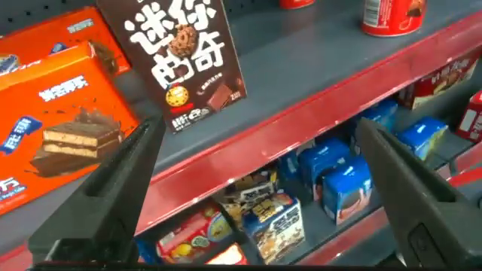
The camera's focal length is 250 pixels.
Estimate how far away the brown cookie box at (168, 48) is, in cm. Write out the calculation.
Physical size ≈ 9.1 cm
Edge pixels: (135, 68), (226, 16)
Size in the image = sqrt((226 - 135)^2 + (68 - 16)^2) = 105 px
Depth = focal length * physical size / size in the image = 250 * 9.1 / 105 = 21.7 cm
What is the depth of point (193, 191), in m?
0.23
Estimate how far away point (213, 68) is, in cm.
23.8
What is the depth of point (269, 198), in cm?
47.1
